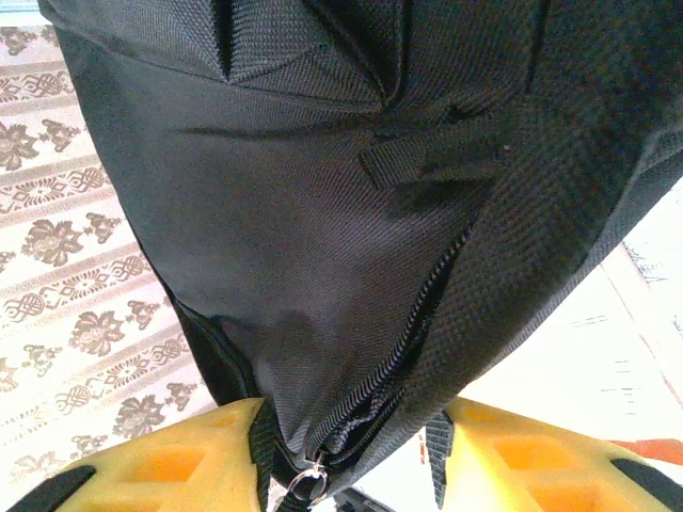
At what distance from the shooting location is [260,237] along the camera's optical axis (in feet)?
0.542

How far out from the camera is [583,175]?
0.178 feet

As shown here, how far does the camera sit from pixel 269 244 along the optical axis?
0.533 feet

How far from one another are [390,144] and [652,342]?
0.145 m

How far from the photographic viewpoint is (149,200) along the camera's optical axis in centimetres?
22.2

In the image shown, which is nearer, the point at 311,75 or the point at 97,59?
the point at 311,75

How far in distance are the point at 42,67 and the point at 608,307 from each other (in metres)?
0.743

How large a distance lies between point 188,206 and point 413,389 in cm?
15.4

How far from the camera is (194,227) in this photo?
0.199m

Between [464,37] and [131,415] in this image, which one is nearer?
[464,37]

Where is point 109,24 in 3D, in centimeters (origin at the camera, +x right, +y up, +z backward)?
(-8.9, 8.7, -15.5)

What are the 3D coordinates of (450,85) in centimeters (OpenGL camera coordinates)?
(2.3, 3.7, -9.1)

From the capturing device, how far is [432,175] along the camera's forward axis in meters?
0.096

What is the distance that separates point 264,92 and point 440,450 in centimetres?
11.0

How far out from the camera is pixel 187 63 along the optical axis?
0.143 metres

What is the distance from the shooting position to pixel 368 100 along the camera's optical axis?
0.350 ft

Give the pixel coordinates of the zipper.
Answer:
(427, 308)

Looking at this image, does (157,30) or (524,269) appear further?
(157,30)

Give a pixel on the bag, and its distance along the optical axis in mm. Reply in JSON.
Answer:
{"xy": [300, 191], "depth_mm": 140}
